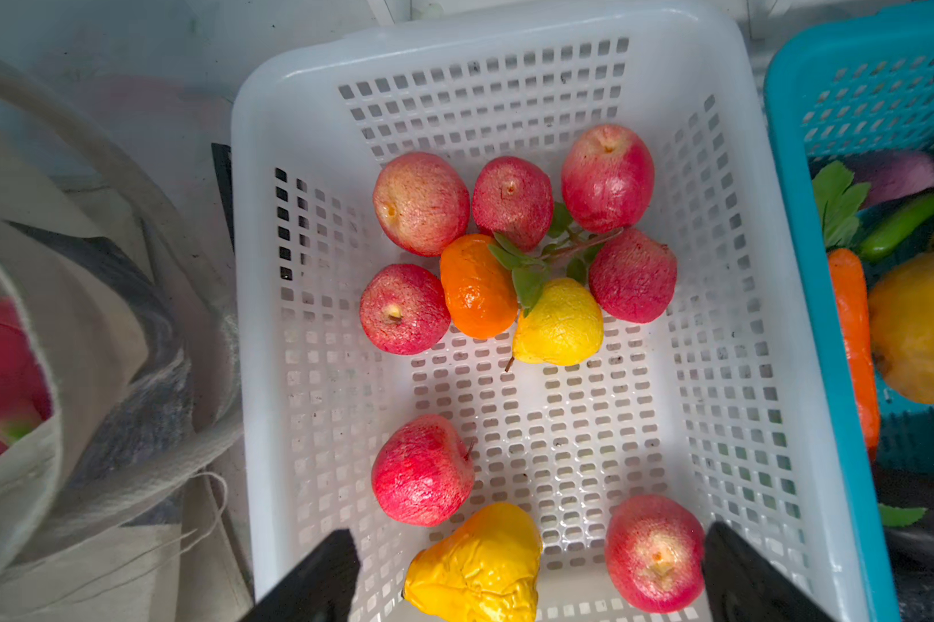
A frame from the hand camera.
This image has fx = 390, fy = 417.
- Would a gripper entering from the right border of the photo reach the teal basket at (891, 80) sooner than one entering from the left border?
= yes
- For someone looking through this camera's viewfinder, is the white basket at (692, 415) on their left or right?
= right
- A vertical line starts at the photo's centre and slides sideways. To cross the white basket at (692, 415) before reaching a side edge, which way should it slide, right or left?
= right
